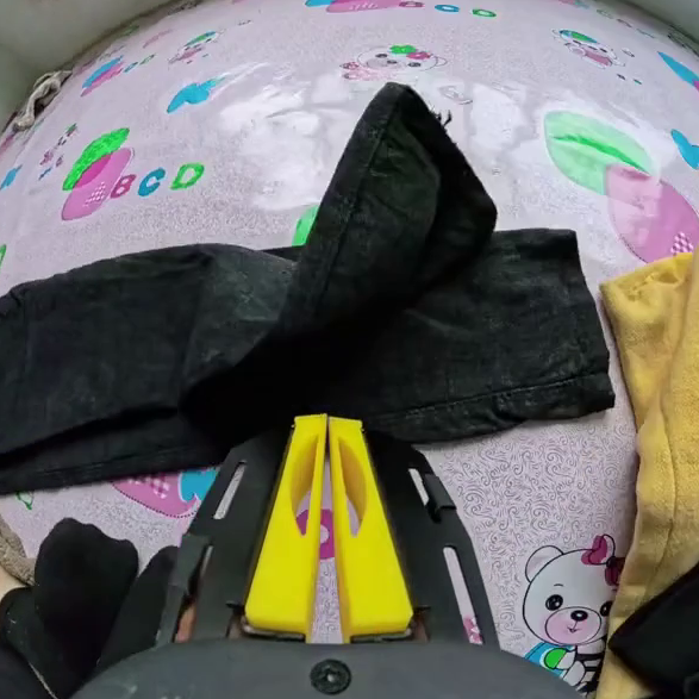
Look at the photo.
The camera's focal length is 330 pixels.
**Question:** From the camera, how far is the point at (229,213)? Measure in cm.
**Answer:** About 32.8cm.

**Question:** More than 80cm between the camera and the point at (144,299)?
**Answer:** no

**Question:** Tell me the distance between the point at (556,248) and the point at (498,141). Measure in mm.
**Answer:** Looks like 144mm.

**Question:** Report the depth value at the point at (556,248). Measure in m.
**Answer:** Maybe 0.251m.

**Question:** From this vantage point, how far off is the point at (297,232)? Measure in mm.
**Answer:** Roughly 304mm.

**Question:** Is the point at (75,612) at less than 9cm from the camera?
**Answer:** no

